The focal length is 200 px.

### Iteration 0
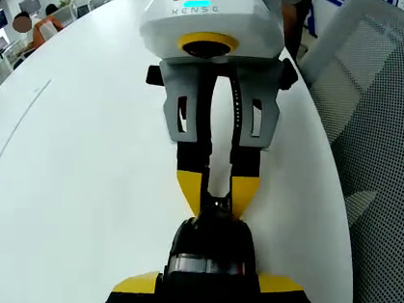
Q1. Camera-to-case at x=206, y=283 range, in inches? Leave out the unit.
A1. 2.9

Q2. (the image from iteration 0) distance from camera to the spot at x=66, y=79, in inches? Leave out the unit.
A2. 15.5


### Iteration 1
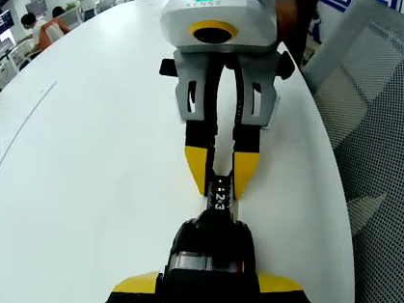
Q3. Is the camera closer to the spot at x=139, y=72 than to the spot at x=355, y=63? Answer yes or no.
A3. No

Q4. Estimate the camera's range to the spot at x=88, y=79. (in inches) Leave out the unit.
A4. 15.3

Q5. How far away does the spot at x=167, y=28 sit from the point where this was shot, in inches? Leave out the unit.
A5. 4.6


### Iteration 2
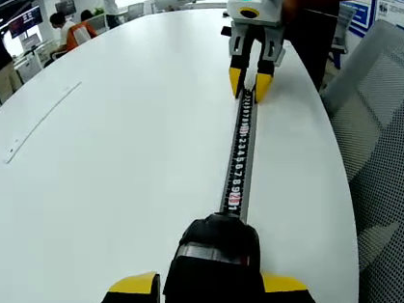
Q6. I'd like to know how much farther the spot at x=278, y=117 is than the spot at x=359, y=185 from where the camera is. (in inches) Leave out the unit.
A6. 3.4

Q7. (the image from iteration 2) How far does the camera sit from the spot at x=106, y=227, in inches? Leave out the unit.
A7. 7.3

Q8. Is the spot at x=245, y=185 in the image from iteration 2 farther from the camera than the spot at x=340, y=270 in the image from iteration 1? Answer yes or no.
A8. Yes

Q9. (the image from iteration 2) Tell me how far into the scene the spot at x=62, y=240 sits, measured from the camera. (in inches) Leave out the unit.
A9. 6.9

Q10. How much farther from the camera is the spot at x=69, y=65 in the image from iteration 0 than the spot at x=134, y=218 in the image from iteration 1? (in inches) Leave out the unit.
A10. 10.5

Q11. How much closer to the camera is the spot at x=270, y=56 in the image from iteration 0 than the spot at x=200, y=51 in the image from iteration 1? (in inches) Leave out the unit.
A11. 2.1

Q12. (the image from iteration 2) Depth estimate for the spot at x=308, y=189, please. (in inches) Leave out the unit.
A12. 7.7

